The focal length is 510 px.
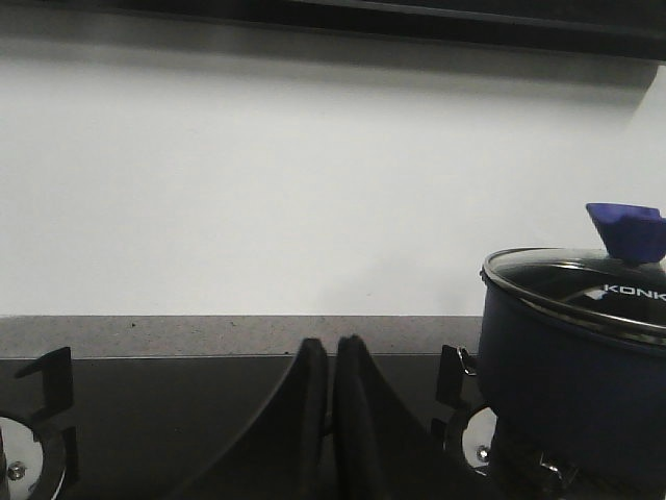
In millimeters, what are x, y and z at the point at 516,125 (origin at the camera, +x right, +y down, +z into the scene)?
(199, -113, 560)

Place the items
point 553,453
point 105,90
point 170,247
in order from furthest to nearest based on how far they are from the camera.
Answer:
point 170,247
point 105,90
point 553,453

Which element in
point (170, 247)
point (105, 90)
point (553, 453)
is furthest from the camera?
point (170, 247)

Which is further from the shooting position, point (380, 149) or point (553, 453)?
point (380, 149)

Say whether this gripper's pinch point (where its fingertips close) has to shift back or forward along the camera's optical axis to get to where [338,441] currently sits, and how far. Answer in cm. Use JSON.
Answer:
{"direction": "back", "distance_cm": 2.2}

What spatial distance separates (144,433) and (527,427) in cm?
26.9

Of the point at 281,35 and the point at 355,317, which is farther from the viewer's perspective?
the point at 355,317

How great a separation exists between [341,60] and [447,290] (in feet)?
0.939

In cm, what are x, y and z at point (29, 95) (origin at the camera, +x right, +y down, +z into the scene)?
(-28.0, -12.3, 47.7)

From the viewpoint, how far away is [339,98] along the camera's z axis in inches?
20.51

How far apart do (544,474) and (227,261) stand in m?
0.371

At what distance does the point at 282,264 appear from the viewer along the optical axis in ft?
1.857

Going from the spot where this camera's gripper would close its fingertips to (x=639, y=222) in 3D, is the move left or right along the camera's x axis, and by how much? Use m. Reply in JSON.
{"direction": "right", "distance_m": 0.166}

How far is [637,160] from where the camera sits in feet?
1.949

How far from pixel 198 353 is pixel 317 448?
45.5 centimetres

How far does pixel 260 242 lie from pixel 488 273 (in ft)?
0.943

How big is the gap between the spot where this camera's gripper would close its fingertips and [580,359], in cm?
19.6

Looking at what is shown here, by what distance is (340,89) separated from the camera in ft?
1.702

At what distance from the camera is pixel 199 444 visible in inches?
14.86

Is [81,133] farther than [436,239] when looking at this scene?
No

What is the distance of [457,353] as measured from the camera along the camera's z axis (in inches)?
15.94

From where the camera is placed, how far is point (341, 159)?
0.540 metres

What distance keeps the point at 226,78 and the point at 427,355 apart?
1.112ft

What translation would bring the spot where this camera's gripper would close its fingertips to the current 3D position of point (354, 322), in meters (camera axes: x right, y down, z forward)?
(0.024, 0.073, 0.471)

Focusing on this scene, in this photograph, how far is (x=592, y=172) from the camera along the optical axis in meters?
0.589

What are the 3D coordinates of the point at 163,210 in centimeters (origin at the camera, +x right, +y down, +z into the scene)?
(-17.4, -1.9, 52.8)

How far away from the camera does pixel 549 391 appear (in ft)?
0.921
